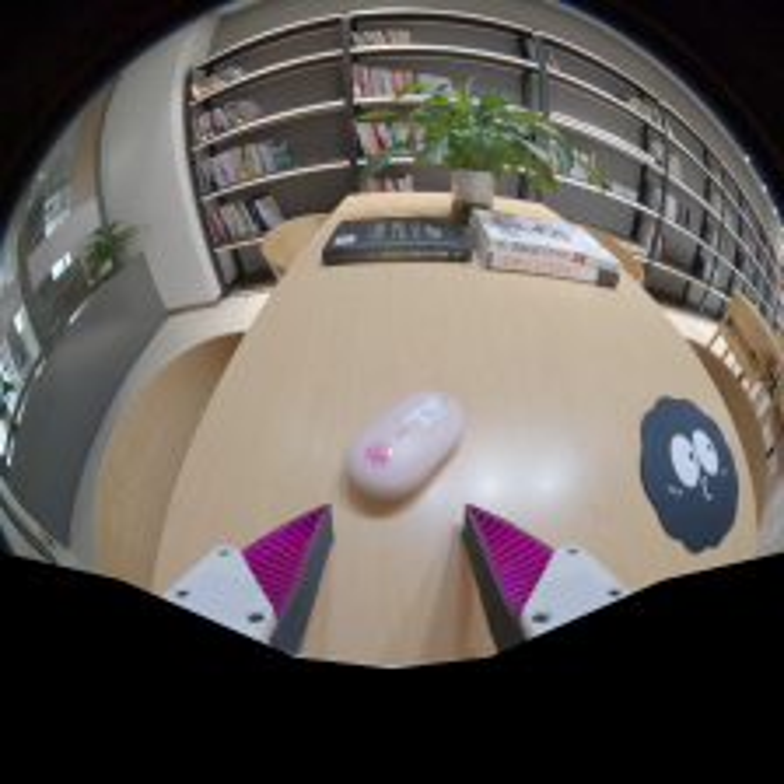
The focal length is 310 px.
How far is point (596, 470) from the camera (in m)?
0.211
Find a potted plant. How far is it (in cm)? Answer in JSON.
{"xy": [481, 141], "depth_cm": 37.9}
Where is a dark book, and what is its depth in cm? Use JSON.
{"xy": [397, 239], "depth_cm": 46.4}
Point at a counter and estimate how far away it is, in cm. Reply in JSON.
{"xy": [316, 351], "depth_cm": 32.5}
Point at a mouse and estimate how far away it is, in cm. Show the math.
Location: (407, 439)
Opposite edges: (378, 416), (432, 470)
Size in pixels = √((432 − 378)² + (470 − 416)²) = 76 px
True size ≈ 5.6 cm
Depth = focal length × true size ÷ size in pixels = 310 × 5.6 ÷ 76 = 22.8 cm
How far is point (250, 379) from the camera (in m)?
0.303
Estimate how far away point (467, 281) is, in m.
0.417
